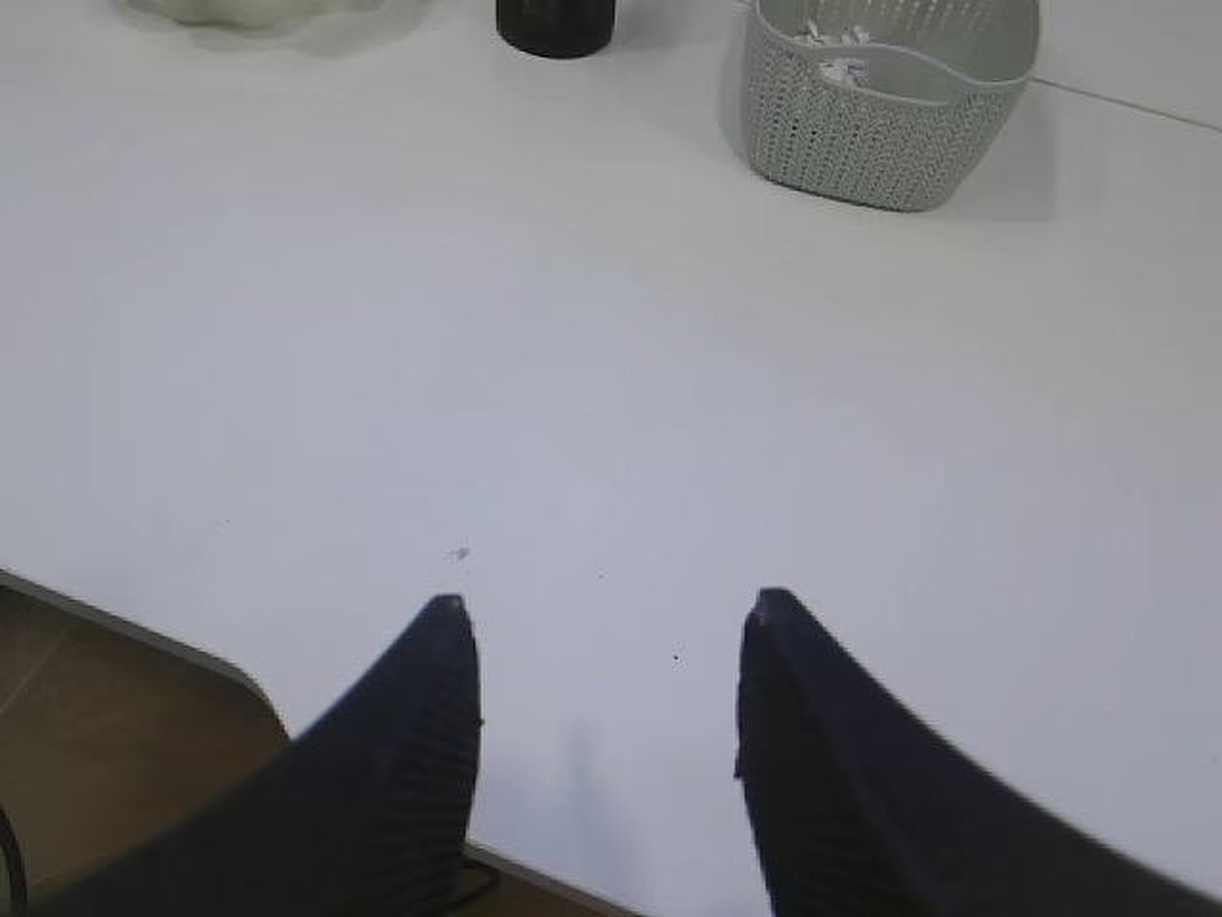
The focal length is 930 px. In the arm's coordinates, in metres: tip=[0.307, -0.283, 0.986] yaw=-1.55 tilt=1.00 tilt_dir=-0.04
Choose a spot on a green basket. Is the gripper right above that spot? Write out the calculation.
Green basket: pixel (888, 98)
Going straight down, the gripper lands at: (527, 867)
Gap right in the picture ≈ 0.170 m
Gap up in the picture ≈ 0.349 m
Picture right, in the arm's axes = (cos(yaw), sin(yaw)) = (cos(-1.55), sin(-1.55)) = (0.021, -1.000)
Picture up, in the arm's axes = (-sin(yaw), cos(yaw)) = (1.000, 0.021)
Move = gap right × picture right + gap up × picture up = 0.170 × (0.021, -1.000) + 0.349 × (1.000, 0.021) = (0.353, -0.163) m
New position = tip + move = (0.307, -0.283) + (0.353, -0.163) = (0.660, -0.446) m
Distance to move = √(0.353² + (-0.163)²) = 0.389 m
Lined up (within 0.02 m)? 0.389 ≥ 0.02, so no
